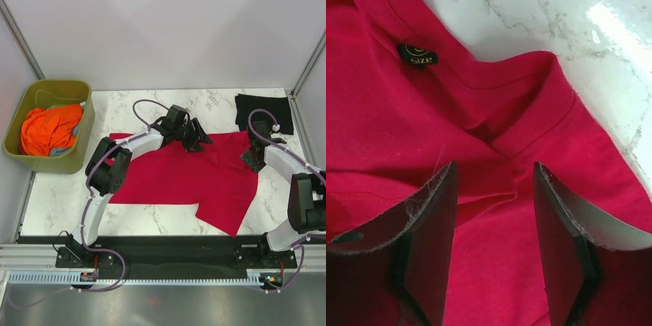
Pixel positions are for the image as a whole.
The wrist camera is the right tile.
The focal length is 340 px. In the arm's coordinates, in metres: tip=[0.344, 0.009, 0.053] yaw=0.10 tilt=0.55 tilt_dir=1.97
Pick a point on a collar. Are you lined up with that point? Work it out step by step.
Collar: at (483, 85)
Where the gripper would land: (505, 144)
Gap right in the image ≈ -0.011 m
Gap up in the image ≈ 0.031 m
Image right, in the arm's axes = (cos(yaw), sin(yaw)) = (cos(0.10), sin(0.10)) = (0.995, 0.100)
Image up, in the arm's axes = (-sin(yaw), cos(yaw)) = (-0.100, 0.995)
Move = gap right × image right + gap up × image up = -0.011 × (0.995, 0.100) + 0.031 × (-0.100, 0.995) = (-0.014, 0.030) m
New position = tip + move = (0.344, 0.009) + (-0.014, 0.030) = (0.330, 0.039) m
Distance to move = √((-0.014)² + 0.030²) = 0.033 m
Lined up (within 0.02 m)? 0.033 ≥ 0.02, so no
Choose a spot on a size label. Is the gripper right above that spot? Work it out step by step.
Size label: at (417, 56)
Where the gripper would land: (505, 144)
Gap right in the image ≈ -0.043 m
Gap up in the image ≈ 0.046 m
Image right, in the arm's axes = (cos(yaw), sin(yaw)) = (cos(0.10), sin(0.10)) = (0.995, 0.100)
Image up, in the arm's axes = (-sin(yaw), cos(yaw)) = (-0.100, 0.995)
Move = gap right × image right + gap up × image up = -0.043 × (0.995, 0.100) + 0.046 × (-0.100, 0.995) = (-0.047, 0.041) m
New position = tip + move = (0.344, 0.009) + (-0.047, 0.041) = (0.297, 0.050) m
Distance to move = √((-0.047)² + 0.041²) = 0.062 m
Lined up (within 0.02 m)? 0.062 ≥ 0.02, so no
